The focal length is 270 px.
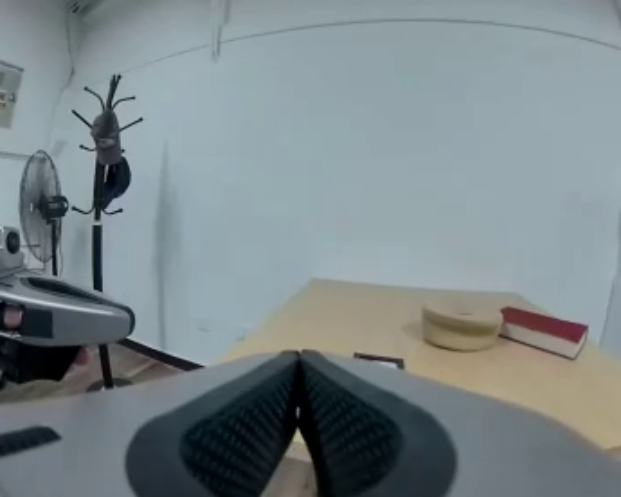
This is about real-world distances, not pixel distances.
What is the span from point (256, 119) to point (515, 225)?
143.1 centimetres

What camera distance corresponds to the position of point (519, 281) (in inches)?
44.82

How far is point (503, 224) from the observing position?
1.13 m

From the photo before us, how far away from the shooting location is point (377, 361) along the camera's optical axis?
1.961 ft

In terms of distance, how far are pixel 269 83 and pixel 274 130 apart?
0.29 meters

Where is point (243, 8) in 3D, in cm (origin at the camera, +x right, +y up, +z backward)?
(-41.5, 153.1, -131.6)

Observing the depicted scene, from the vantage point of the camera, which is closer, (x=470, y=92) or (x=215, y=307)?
(x=470, y=92)

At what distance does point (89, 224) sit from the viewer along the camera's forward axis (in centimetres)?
180.8

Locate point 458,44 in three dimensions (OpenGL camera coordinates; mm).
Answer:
(775, 1019, -1069)

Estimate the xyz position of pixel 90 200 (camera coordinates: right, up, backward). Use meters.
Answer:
(-1.764, 0.347, -1.780)

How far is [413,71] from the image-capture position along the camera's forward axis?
3.767 feet

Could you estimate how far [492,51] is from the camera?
1029mm

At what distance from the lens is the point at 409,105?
117.6cm

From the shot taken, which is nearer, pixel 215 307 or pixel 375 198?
pixel 375 198

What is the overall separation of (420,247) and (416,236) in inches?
2.13

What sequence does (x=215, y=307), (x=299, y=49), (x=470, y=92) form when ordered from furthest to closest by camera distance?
1. (x=215, y=307)
2. (x=299, y=49)
3. (x=470, y=92)

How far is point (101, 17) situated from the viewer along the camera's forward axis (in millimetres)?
1629

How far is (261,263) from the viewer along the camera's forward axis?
57.06 inches

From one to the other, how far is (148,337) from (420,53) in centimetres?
245.3

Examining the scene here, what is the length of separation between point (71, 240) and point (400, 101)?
8.973 feet

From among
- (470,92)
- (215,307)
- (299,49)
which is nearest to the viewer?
(470,92)

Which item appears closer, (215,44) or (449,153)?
(449,153)

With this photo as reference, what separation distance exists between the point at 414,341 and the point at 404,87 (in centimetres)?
115.4
